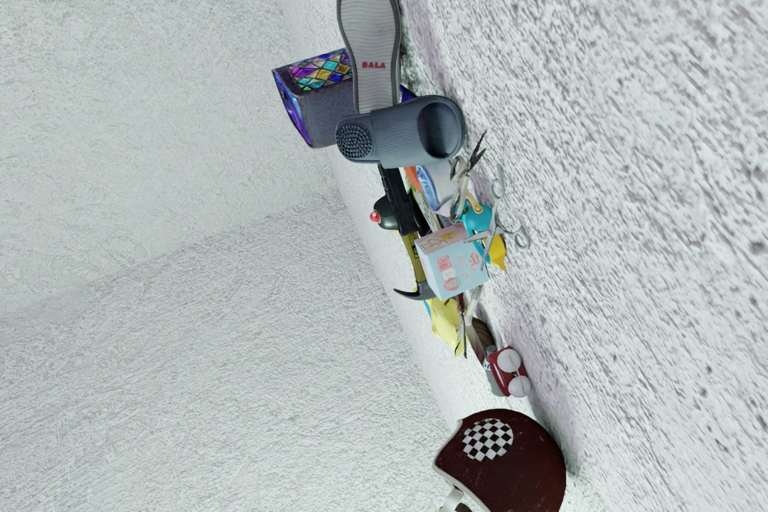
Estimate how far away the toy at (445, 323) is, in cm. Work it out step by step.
Edge pixels: (439, 300), (457, 356)
True size across the line of sight ≈ 13.4 cm
Size in pixels = √((457 - 439)² + (356 - 300)²) = 59 px
Focal length ≈ 650 px
Distance = focal length × true size / size in pixels = 650 × 13.4 / 59 = 147.6 cm
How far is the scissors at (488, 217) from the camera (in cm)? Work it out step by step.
Edge pixels: (465, 169), (505, 269)
True size across the line of sight ≈ 14.4 cm
Size in pixels = √((505 - 465)² + (269 - 169)²) = 108 px
Distance = focal length × true size / size in pixels = 650 × 14.4 / 108 = 86.7 cm
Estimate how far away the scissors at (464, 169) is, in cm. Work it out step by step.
Edge pixels: (485, 129), (452, 220)
True size across the line of sight ≈ 13.2 cm
Size in pixels = √((485 - 452)² + (220 - 129)²) = 97 px
Distance = focal length × true size / size in pixels = 650 × 13.2 / 97 = 88.5 cm
